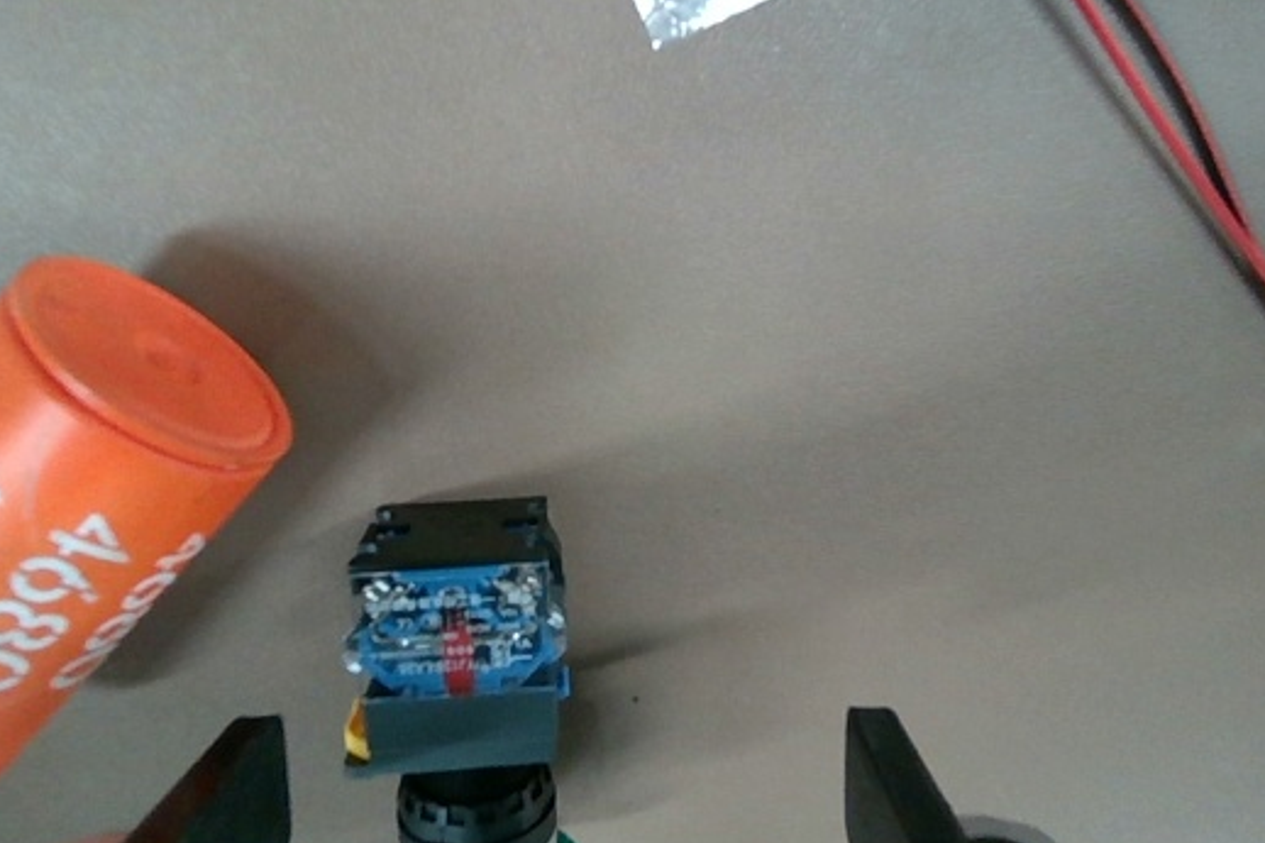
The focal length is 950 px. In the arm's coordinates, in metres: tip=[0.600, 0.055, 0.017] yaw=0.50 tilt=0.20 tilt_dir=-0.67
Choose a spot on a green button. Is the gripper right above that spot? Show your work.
Green button: at (460, 719)
Going straight down, the gripper lands at: (570, 649)
Gap right in the picture ≈ -0.019 m
Gap up in the picture ≈ 0.006 m, ignoring height (the point only appears below the landing spot because of the viewpoint)
Picture right, in the arm's axes = (cos(yaw), sin(yaw)) = (cos(0.50), sin(0.50)) = (0.878, 0.479)
Picture up, in the arm's axes = (-sin(yaw), cos(yaw)) = (-0.479, 0.878)
Move = gap right · picture right + gap up · picture up = -0.019 · (0.878, 0.479) + 0.006 · (-0.479, 0.878) = (-0.020, -0.004) m
Target = tip + move = (0.600, 0.055) + (-0.020, -0.004) = (0.580, 0.051) m
Length of the move = √((-0.020)² + (-0.004)²) = 0.02040 m
Lined up (within 0.02 m)? 0.02040 ≥ 0.02, so no
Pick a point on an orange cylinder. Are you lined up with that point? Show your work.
Orange cylinder: at (28, 536)
Going straight down, the gripper lands at: (570, 649)
Gap right in the picture ≈ -0.072 m
Gap up in the picture ≈ 0.050 m
Picture right, in the arm's axes = (cos(yaw), sin(yaw)) = (cos(0.50), sin(0.50)) = (0.878, 0.479)
Picture up, in the arm's axes = (-sin(yaw), cos(yaw)) = (-0.479, 0.878)
Move = gap right · picture right + gap up · picture up = -0.072 · (0.878, 0.479) + 0.050 · (-0.479, 0.878) = (-0.087, 0.009) m
Target = tip + move = (0.600, 0.055) + (-0.087, 0.009) = (0.513, 0.064) m
Length of the move = √((-0.087)² + 0.009²) = 0.087 m
Lined up (within 0.02 m)? 0.087 ≥ 0.02, so no
